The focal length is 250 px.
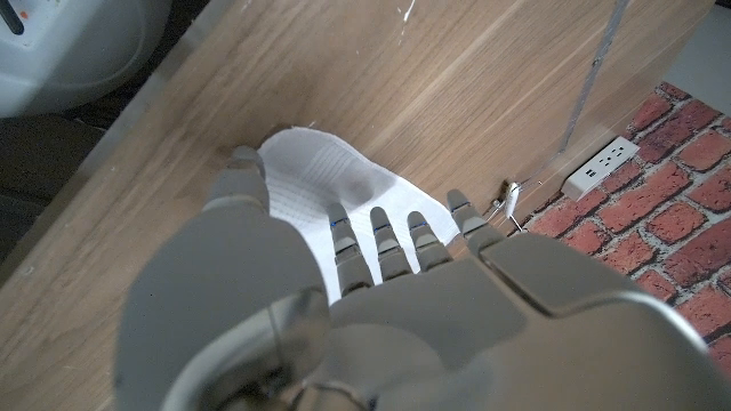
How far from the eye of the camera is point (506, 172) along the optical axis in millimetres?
376

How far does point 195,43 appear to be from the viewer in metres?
0.102

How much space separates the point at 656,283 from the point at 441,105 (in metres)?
0.700

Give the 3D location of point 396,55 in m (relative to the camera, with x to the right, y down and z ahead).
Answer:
(0.022, -0.085, 0.150)

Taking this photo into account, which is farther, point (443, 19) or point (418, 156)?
point (418, 156)

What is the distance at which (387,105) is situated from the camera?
173 mm

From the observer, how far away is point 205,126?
0.406ft

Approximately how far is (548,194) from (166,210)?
0.761m

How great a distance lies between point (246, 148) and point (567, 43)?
287mm

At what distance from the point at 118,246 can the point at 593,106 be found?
0.558 metres

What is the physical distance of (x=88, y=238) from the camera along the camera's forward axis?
0.132 m

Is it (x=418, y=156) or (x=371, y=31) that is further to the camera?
(x=418, y=156)

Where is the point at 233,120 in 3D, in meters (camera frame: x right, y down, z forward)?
(-0.064, -0.043, 0.129)

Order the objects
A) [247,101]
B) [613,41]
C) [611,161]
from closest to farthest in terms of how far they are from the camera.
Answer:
1. [247,101]
2. [613,41]
3. [611,161]

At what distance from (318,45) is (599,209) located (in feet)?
2.583

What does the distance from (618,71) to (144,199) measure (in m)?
0.520

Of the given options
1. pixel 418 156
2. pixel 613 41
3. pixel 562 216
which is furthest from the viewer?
pixel 562 216

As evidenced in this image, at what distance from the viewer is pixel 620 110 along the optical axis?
1.498ft

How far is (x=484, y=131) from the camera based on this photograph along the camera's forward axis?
10.28 inches

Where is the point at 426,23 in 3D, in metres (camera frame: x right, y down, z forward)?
(0.038, -0.100, 0.146)

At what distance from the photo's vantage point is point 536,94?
0.263 metres

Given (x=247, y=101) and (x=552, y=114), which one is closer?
(x=247, y=101)

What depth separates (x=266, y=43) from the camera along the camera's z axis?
0.372 ft
